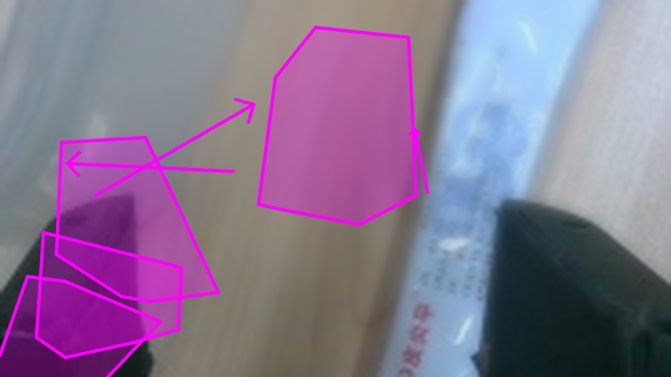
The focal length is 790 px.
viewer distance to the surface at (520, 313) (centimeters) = 10
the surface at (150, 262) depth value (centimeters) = 19
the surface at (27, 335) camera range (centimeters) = 7
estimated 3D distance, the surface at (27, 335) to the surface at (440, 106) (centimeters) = 13
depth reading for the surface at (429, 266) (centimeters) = 17
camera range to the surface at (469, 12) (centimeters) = 18
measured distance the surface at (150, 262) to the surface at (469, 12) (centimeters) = 9
